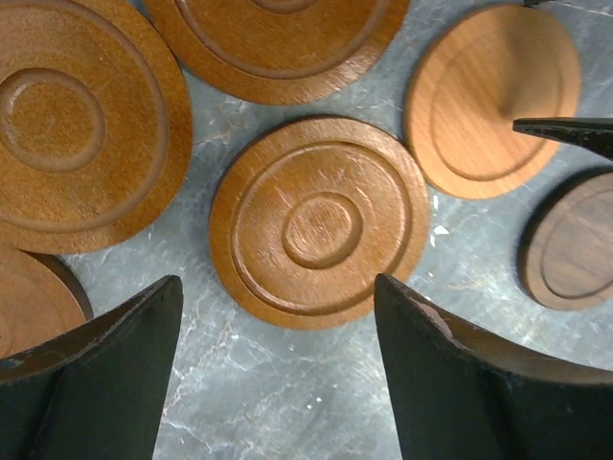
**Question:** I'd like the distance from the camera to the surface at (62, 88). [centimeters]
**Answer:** Approximately 15.1 cm.

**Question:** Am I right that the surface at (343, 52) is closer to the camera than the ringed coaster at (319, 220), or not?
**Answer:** Yes.

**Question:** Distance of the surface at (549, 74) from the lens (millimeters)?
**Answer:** Approximately 202 mm.

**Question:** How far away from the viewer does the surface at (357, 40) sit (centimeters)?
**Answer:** Approximately 17.2 cm.

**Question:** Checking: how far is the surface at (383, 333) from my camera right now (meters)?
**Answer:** Approximately 0.136 m.

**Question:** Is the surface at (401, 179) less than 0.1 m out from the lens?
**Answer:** No.

